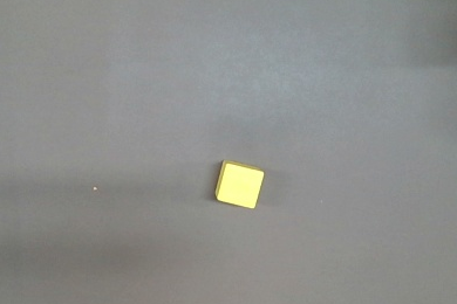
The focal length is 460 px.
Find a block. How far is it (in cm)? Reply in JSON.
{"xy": [239, 186], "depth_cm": 58.1}
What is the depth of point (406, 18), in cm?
58.7
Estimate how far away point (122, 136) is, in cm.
61.6
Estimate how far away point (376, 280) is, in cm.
64.7
